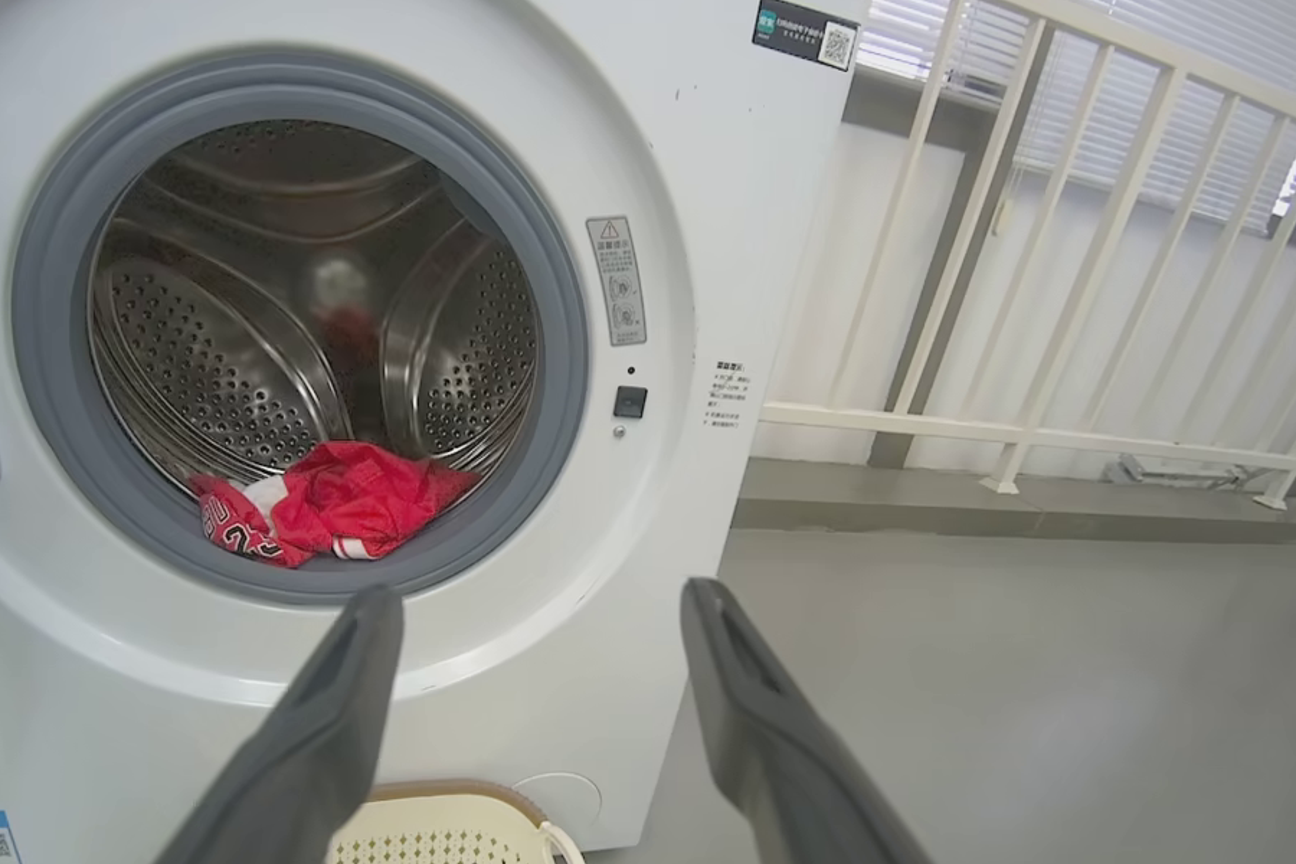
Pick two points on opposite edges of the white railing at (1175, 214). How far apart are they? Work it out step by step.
Actual size ≈ 90.6 cm
Edge pixels: (1081, 449), (1233, 70)
Apparent size = sqrt((1233 - 1081)^2 + (449 - 70)^2) = 408 px
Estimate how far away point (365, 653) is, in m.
0.089
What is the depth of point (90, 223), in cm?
36.9
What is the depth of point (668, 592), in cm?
55.4
